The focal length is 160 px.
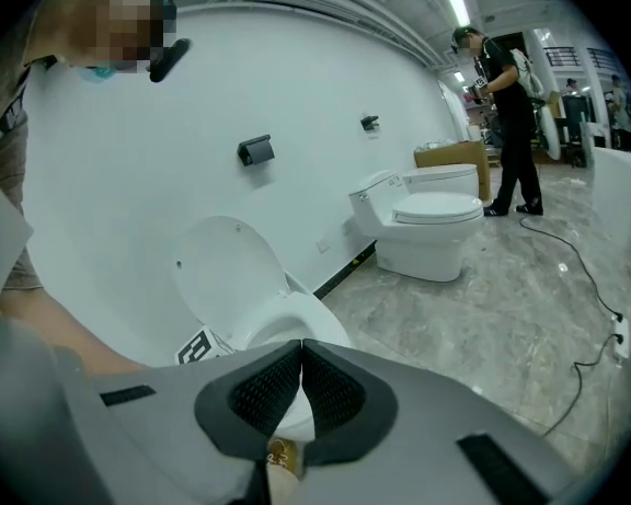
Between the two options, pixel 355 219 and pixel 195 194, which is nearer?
pixel 195 194

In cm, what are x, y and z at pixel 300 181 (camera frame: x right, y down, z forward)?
(-9.1, -45.8, 100.6)

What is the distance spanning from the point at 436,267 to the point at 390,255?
32.2cm

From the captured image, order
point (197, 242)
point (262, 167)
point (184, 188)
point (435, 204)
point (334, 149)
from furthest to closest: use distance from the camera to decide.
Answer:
point (334, 149), point (262, 167), point (435, 204), point (184, 188), point (197, 242)

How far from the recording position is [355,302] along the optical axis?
1046 mm

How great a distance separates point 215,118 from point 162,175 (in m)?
0.424

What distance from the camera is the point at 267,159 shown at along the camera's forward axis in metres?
0.788

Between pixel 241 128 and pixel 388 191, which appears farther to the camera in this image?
pixel 388 191

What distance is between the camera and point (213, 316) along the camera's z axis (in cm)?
50.6

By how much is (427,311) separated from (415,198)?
0.646 meters

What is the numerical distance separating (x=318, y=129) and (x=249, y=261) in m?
1.045

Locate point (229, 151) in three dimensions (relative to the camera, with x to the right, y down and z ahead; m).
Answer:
(-0.463, -0.556, 0.753)

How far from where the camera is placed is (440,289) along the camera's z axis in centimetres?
82.3

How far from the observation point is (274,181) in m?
0.916

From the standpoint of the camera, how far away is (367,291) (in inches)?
42.81

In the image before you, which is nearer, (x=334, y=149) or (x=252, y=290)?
(x=252, y=290)

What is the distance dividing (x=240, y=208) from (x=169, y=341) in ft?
2.904

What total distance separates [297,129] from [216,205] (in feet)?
2.351

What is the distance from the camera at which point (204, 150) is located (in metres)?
0.681

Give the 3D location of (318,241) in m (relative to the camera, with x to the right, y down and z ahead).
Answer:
(0.020, -0.076, 1.134)

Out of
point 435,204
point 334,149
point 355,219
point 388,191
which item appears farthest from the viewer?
point 355,219

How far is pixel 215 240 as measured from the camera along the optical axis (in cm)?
54.0

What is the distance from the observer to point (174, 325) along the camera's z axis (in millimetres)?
695
